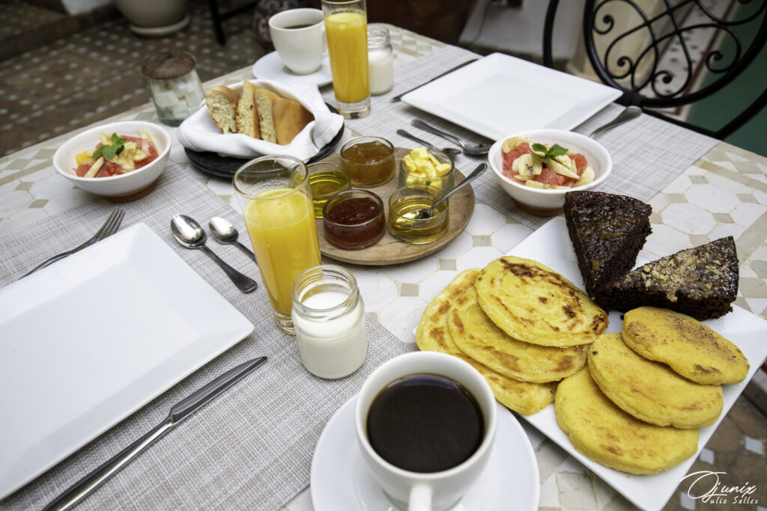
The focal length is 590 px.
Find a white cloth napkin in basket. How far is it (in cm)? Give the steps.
Position in the image: (257, 147)
Opposite edges: (179, 138), (343, 118)
Size in pixels = sqrt((343 - 179)^2 + (138 - 118)^2) = 165 px
Real size: about 18.9 cm
Depth = focal length * real size / size in pixels = 590 * 18.9 / 165 = 67.6 cm
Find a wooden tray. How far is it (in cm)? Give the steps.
Position in the image: (392, 244)
Opposite edges: (321, 253), (473, 202)
Size in pixels = sqrt((473 - 321)^2 + (253 - 202)^2) = 160 px
Real size: about 15.2 cm
Depth = focal length * real size / size in pixels = 590 * 15.2 / 160 = 56.0 cm
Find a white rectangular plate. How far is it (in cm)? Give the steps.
Position in the image: (511, 97)
Opposite edges: (404, 96), (619, 96)
Size in pixels = 619 - 404 = 215 px
Real size: about 28.5 cm
Depth = focal length * real size / size in pixels = 590 * 28.5 / 215 = 78.2 cm
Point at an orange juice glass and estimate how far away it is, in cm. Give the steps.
Position in the image: (279, 225)
Opposite edges: (270, 156), (291, 332)
Size in pixels = sqrt((291 - 270)^2 + (332 - 156)^2) = 177 px
Real size: about 14.0 cm
Depth = focal length * real size / size in pixels = 590 * 14.0 / 177 = 46.7 cm
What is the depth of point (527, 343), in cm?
45.2
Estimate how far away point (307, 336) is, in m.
0.44
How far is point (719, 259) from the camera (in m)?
0.49
